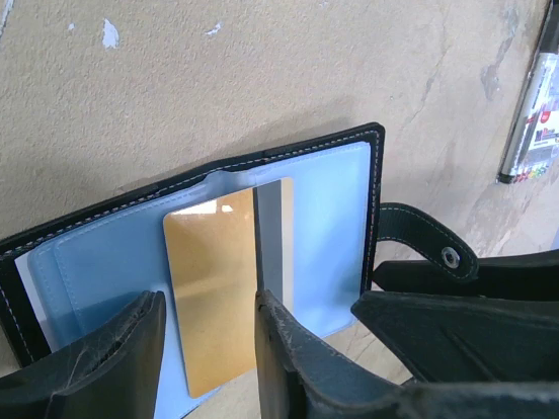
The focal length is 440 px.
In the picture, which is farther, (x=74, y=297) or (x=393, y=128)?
(x=393, y=128)

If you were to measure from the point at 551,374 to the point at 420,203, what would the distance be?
5.60 inches

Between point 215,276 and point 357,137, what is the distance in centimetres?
8.3

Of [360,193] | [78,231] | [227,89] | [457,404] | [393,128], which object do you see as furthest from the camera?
[393,128]

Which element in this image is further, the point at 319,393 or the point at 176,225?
the point at 176,225

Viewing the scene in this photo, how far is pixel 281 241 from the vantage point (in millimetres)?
175

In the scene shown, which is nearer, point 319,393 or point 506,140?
point 319,393

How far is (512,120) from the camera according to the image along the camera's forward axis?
36.4 centimetres

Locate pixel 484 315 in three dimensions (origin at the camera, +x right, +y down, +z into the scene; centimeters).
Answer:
(7.7, 4.0, 17.1)

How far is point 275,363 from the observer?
0.087 m

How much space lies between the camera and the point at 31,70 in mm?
107

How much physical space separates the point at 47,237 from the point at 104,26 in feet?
0.200

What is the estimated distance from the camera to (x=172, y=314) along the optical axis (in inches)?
5.94

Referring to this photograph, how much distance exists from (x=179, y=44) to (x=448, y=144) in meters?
0.210

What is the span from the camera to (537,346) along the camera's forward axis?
165 millimetres

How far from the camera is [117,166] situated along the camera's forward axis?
0.431ft

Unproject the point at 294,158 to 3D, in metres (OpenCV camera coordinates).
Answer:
(0.005, -0.019, 0.167)

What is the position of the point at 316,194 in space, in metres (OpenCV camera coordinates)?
(0.014, -0.006, 0.180)

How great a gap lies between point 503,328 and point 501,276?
0.042 meters

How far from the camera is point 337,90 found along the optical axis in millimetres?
198

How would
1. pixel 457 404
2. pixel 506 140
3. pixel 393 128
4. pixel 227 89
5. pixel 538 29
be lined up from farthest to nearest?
pixel 506 140 > pixel 538 29 > pixel 393 128 > pixel 227 89 > pixel 457 404

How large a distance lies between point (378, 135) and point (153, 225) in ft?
0.351

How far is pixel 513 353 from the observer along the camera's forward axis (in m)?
0.169
